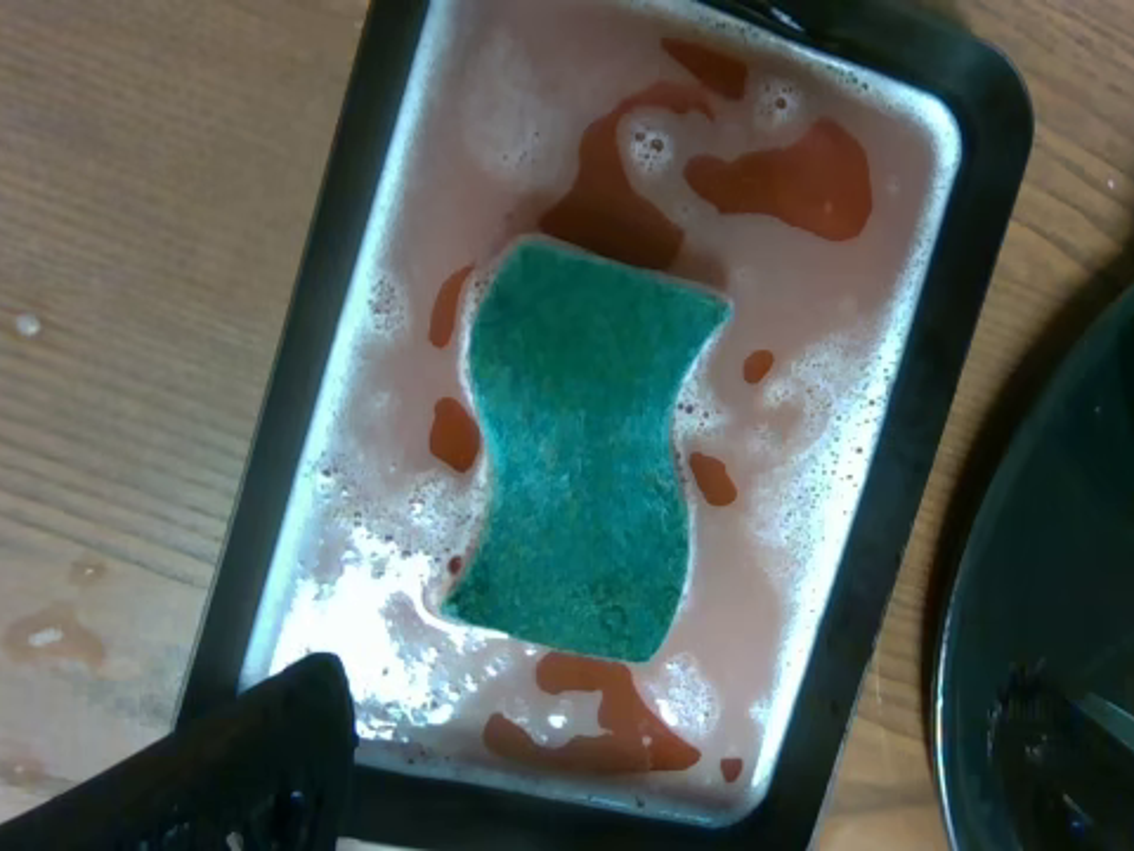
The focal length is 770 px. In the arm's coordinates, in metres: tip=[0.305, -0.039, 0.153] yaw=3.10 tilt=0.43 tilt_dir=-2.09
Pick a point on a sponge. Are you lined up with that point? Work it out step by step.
Sponge: at (587, 450)
Going straight down, the gripper lands at: (577, 505)
Gap right in the picture: about 0.002 m
Gap up in the picture: about 0.016 m
Picture right, in the arm's axes = (cos(yaw), sin(yaw)) = (cos(3.10), sin(3.10)) = (-0.999, 0.042)
Picture up, in the arm's axes = (-sin(yaw), cos(yaw)) = (-0.042, -0.999)
Move = gap right * picture right + gap up * picture up = 0.002 * (-0.999, 0.042) + 0.016 * (-0.042, -0.999) = (-0.003, -0.016) m
Target = tip + move = (0.305, -0.039) + (-0.003, -0.016) = (0.302, -0.055) m
Length of the move = sqrt((-0.003)^2 + (-0.016)^2) = 0.016 m
Lined up (within 0.02 m)? 0.016 < 0.02, so yes
